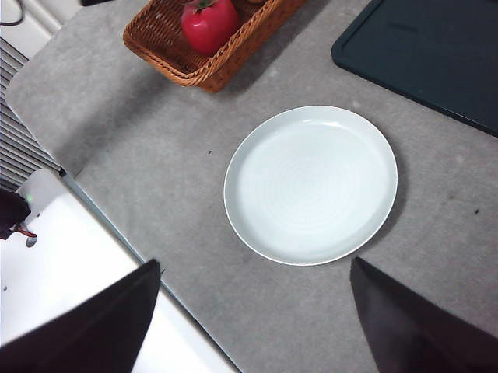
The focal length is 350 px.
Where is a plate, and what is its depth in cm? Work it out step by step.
Position in the image: (311, 184)
Edges: (223, 186), (397, 186)
Apparent size = 397 − 223 = 174 px
Real size ≈ 18.4 cm
Distance = focal length × real size ÷ apparent size = 350 × 18.4 ÷ 174 = 37.0 cm
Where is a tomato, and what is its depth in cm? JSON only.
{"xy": [208, 23], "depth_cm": 44.8}
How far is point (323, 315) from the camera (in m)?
0.330
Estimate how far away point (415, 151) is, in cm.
36.1
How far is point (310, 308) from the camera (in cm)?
33.6
